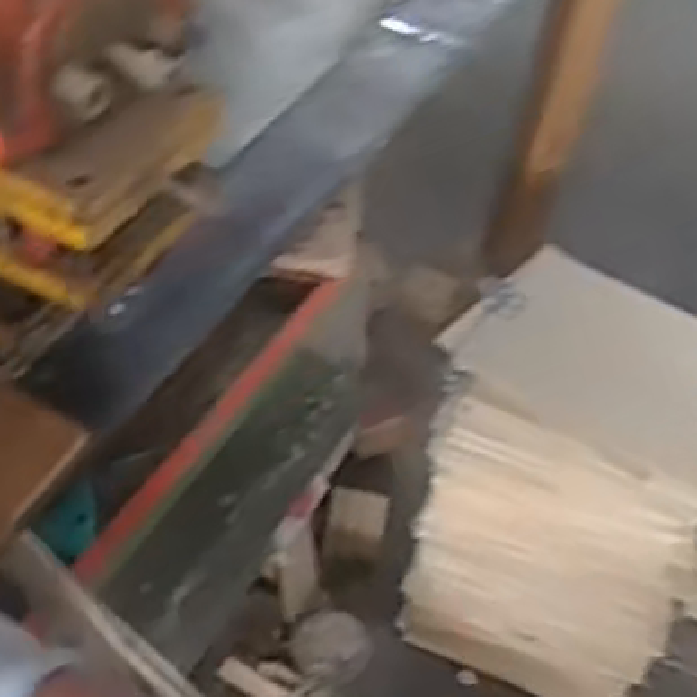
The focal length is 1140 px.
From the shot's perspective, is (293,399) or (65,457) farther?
(293,399)

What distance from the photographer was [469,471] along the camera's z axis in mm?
1514

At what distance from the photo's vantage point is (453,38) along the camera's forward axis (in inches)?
48.72

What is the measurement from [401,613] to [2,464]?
44.14 inches

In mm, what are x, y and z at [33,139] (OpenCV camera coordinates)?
(-192, -128, 683)

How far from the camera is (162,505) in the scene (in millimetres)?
887

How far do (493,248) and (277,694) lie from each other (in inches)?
41.55

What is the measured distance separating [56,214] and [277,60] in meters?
1.098

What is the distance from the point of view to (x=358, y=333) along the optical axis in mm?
2083

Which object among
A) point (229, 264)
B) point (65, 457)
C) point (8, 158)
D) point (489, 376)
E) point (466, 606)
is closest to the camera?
point (8, 158)

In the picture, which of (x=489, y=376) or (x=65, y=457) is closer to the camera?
(x=65, y=457)

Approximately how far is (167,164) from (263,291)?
23.5 cm

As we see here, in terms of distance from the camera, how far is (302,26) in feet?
5.728

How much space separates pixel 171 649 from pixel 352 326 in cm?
121.2

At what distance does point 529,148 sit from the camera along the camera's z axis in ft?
6.850

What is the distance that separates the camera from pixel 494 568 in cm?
162.5

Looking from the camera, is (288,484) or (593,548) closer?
(288,484)

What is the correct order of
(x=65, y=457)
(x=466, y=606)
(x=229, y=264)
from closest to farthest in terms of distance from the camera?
(x=65, y=457)
(x=229, y=264)
(x=466, y=606)

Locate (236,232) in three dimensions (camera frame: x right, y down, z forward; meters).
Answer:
(-0.093, -0.096, 0.939)

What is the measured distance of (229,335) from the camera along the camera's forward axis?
0.931 meters

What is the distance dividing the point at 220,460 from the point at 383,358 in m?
1.187

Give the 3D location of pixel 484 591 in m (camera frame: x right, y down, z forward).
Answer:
(0.193, 0.350, 1.665)

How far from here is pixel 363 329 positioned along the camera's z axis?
2100mm
